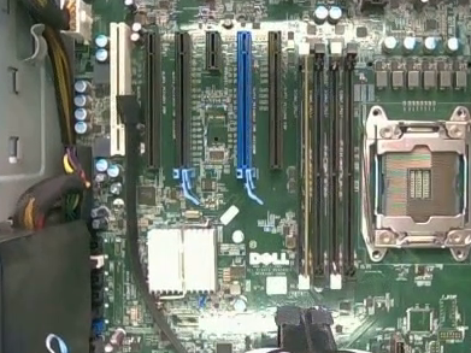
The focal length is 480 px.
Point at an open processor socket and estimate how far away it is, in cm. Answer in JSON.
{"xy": [419, 182], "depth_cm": 31.5}
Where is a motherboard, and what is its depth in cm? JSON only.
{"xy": [252, 231], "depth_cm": 31.8}
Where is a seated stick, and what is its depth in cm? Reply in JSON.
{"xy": [305, 165], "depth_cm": 31.4}
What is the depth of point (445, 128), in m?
0.31
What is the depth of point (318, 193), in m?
0.32
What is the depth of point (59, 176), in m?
0.26
